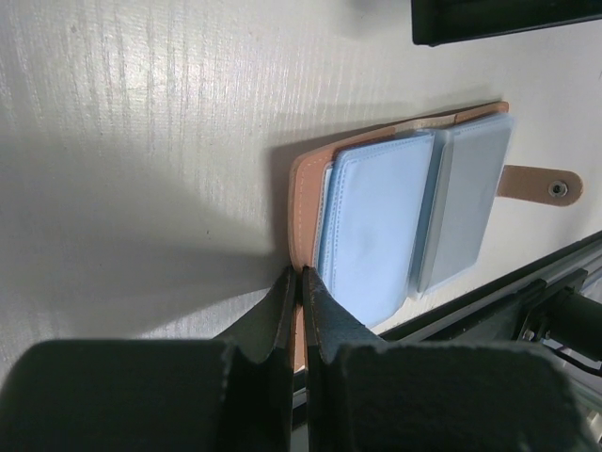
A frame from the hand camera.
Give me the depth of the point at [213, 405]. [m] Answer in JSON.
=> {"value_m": 0.030}
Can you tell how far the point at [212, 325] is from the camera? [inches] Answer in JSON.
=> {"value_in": 5.4}
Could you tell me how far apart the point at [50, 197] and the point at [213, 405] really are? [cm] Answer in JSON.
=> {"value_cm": 8.3}
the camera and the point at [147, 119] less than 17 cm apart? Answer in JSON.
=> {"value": true}
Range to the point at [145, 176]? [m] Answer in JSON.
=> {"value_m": 0.101}
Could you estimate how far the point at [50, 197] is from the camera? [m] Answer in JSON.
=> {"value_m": 0.088}
